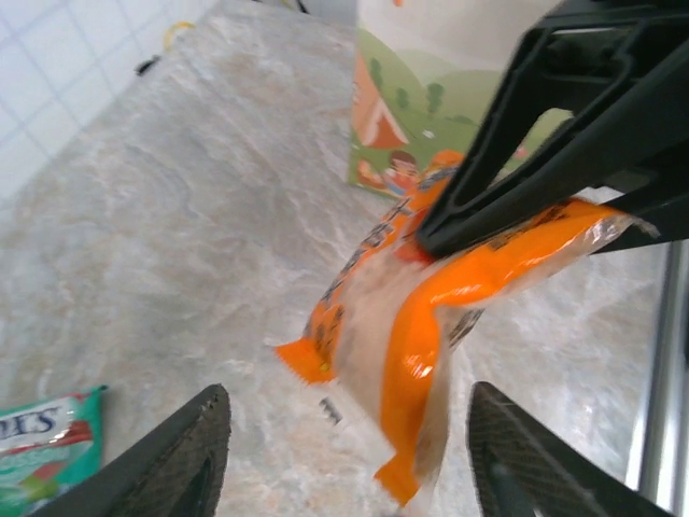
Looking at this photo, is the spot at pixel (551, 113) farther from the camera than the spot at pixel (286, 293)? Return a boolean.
False

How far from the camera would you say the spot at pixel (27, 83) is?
50.1 cm.

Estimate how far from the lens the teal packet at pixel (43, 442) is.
34.3 cm.

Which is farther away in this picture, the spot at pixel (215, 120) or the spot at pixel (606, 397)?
The spot at pixel (215, 120).

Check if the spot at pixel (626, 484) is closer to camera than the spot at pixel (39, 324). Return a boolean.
True

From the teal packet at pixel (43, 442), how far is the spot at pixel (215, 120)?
40.6 cm.

